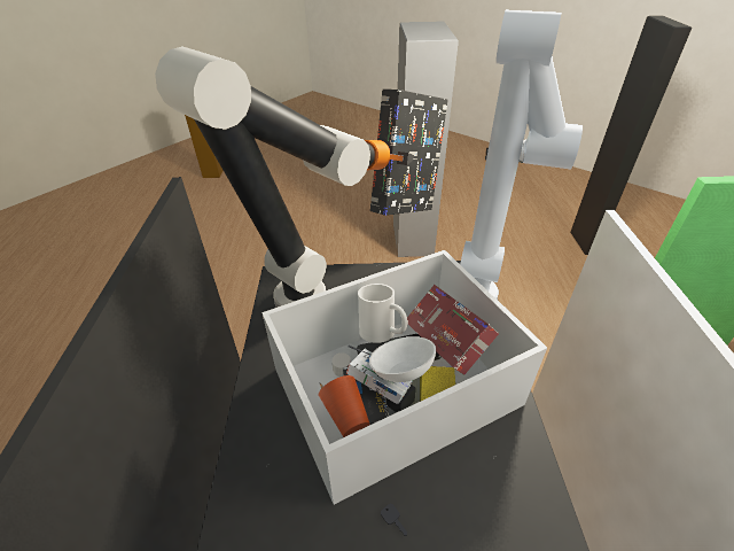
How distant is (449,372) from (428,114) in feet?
2.174

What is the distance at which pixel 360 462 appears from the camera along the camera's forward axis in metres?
0.665

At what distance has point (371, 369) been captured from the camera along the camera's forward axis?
763 millimetres

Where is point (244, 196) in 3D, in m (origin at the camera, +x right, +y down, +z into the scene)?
(-0.217, -0.140, 0.783)

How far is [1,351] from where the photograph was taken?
80.35 inches

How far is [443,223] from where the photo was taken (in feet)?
9.130

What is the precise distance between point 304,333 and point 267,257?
207 mm

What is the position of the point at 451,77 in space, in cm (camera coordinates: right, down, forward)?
(36.1, -84.8, 188.6)

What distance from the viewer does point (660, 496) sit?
92.7cm

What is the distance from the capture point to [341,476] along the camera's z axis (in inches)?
26.14

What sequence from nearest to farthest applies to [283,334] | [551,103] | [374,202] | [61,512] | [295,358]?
1. [61,512]
2. [551,103]
3. [283,334]
4. [295,358]
5. [374,202]

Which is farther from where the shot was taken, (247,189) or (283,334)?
(283,334)

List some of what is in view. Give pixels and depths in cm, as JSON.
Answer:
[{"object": "box", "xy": [451, 328], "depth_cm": 78.1}, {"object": "bowl", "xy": [403, 358], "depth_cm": 79.1}, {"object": "cup", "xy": [344, 404], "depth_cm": 69.1}]

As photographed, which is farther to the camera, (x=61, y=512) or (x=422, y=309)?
(x=422, y=309)

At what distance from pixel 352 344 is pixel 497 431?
0.337 meters

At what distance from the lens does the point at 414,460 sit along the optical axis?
758mm

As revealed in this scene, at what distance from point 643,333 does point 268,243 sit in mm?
831

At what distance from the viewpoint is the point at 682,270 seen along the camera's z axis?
168.2 centimetres
